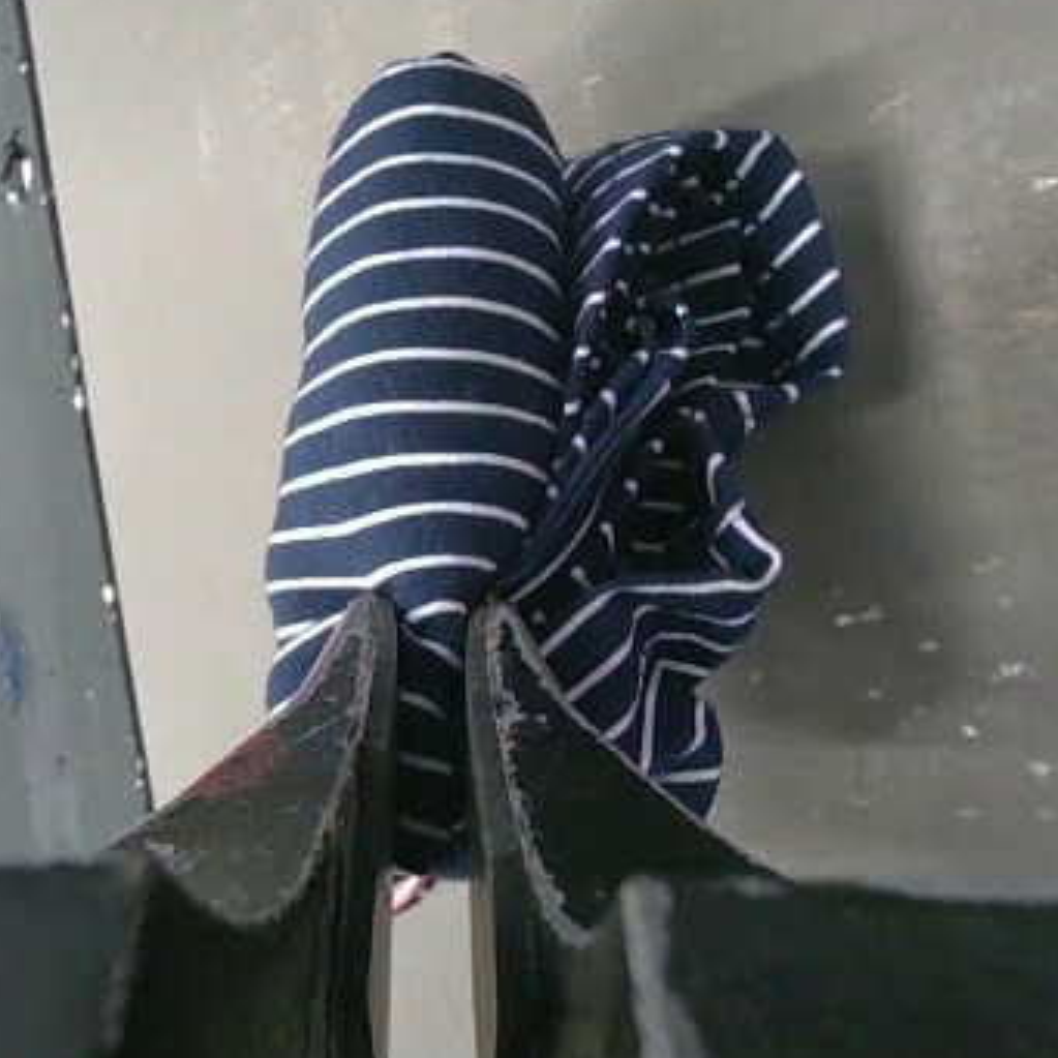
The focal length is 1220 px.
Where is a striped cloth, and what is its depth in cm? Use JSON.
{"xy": [550, 345], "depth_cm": 15.1}
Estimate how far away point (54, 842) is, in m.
0.361
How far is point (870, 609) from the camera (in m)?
0.176
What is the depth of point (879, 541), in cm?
17.3
